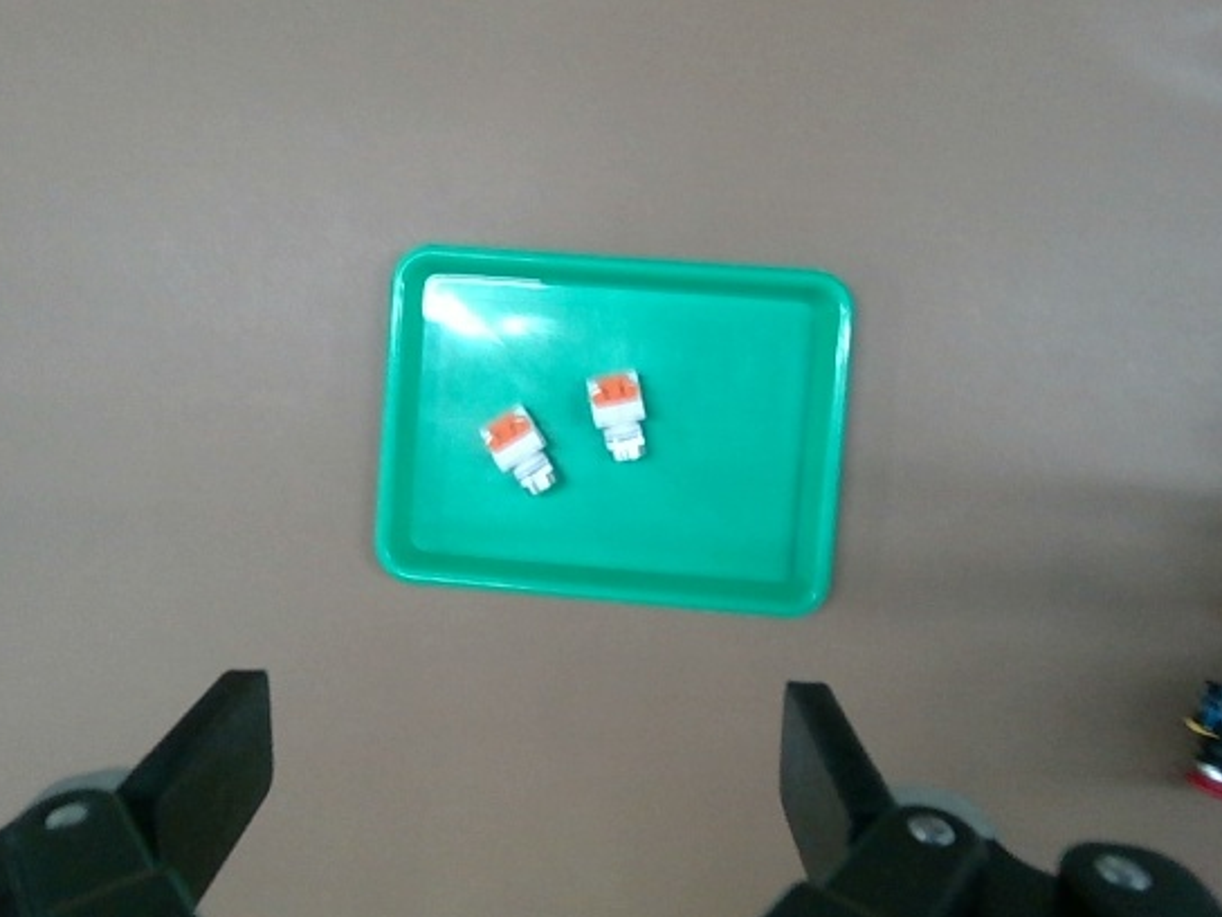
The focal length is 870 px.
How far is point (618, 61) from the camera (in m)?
0.655
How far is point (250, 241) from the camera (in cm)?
67.7
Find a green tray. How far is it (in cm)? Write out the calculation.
Location: (717, 522)
Edge pixels: (385, 410), (840, 446)
Apparent size = sqrt((840 - 385)**2 + (446 - 410)**2) = 456 px
True size ~ 33.9 cm
Depth = focal length * true size / apparent size = 870 * 33.9 / 456 = 64.7 cm
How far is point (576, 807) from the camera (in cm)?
67.8
